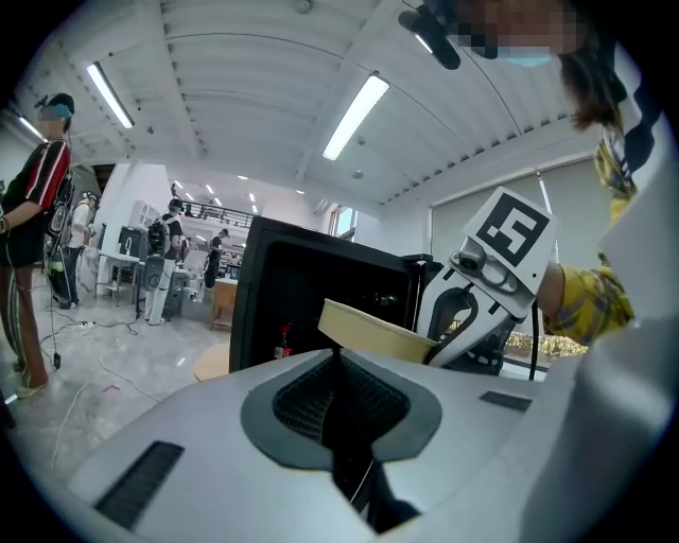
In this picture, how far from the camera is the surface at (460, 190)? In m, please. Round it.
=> 1.66 m
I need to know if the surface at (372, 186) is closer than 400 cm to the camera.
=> yes
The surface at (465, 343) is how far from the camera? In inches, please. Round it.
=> 5 in
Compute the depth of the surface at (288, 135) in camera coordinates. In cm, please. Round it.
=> 171 cm
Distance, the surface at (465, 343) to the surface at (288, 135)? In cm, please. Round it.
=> 261 cm
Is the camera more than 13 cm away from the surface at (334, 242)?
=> yes
